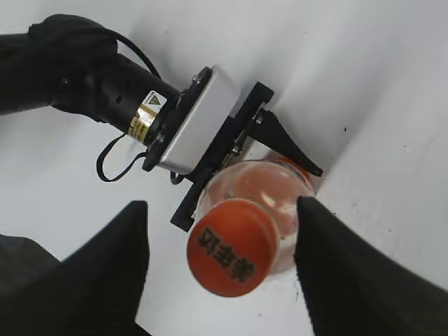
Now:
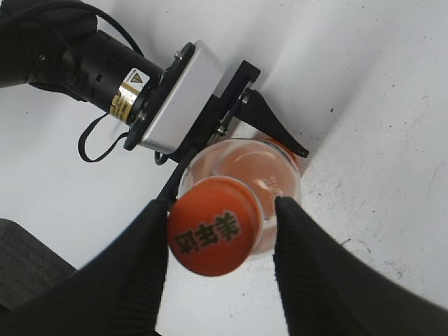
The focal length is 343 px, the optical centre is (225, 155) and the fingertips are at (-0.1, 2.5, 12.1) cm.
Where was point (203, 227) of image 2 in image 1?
[220, 250]
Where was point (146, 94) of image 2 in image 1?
[163, 116]
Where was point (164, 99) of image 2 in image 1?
[182, 122]
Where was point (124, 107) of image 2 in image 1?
[142, 128]
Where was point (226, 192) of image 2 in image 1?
[243, 214]
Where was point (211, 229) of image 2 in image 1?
[229, 250]
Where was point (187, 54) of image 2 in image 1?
[205, 78]
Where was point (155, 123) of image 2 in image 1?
[173, 145]
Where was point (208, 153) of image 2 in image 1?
[225, 175]
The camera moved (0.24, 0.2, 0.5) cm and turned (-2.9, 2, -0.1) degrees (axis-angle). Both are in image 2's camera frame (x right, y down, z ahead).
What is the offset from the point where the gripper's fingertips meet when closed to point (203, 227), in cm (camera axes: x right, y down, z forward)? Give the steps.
Match in image 1: (220, 250)
Lens distortion: small
With the camera's turn undone = (220, 250) rotated by (2.9, -2, 0.1) degrees = (208, 232)
Shift in x = 208 - 203 = 5 px, too small to triangulate
Depth by eye: about 10.4 cm
Right of the camera = (x - centre x) * depth / focal length = (203 - 225) * 10.4 / 343 = -0.7 cm
Down from the camera = (y - centre y) * depth / focal length = (227 - 155) * 10.4 / 343 = 2.2 cm
From the fingertips = (right, down, depth) - fingertips = (-0.7, 2.2, 10.4) - (-0.1, 2.5, 12.1) = (-0.6, -0.3, -1.7) cm
Between the fingers? maybe
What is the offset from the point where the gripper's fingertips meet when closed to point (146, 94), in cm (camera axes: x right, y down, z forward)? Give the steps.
Match in image 1: (163, 116)
Lens distortion: small
With the camera's turn undone = (163, 116) rotated by (2.9, -2, 0.1) degrees = (150, 98)
Shift in x = 150 - 146 = 4 px, too small to triangulate
Depth by eye: about 26.3 cm
Right of the camera = (x - centre x) * depth / focal length = (146 - 225) * 26.3 / 343 = -6.1 cm
Down from the camera = (y - centre y) * depth / focal length = (94 - 155) * 26.3 / 343 = -4.7 cm
From the fingertips = (right, down, depth) - fingertips = (-6.1, -4.7, 26.3) - (-0.1, 2.5, 12.1) = (-6.0, -7.2, 14.2) cm
Between the fingers? no
